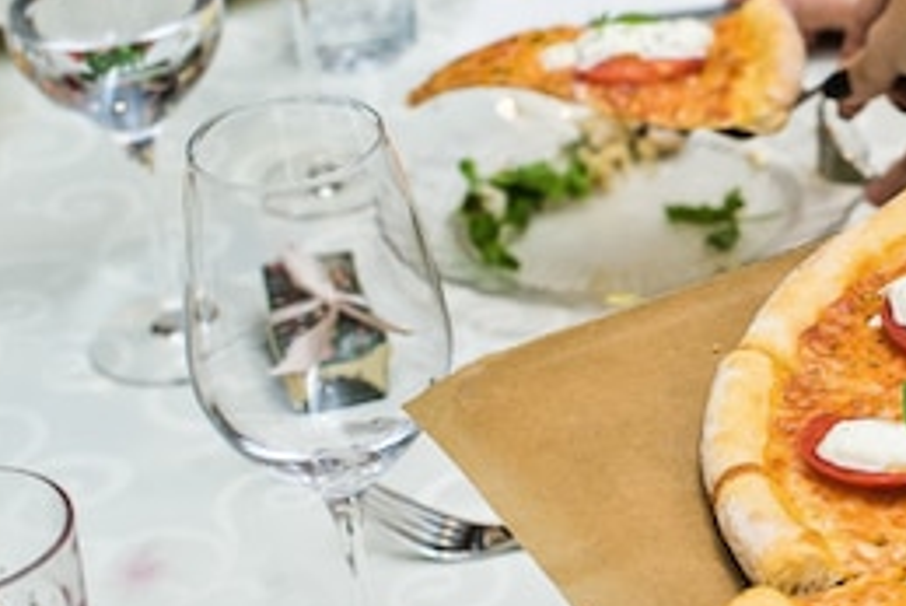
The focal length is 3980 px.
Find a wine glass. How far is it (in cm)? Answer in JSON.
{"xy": [327, 390], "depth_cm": 121.5}
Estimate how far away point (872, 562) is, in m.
1.198
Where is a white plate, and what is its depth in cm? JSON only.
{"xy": [603, 222], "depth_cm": 149.3}
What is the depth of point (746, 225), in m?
1.475
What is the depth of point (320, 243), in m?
1.210
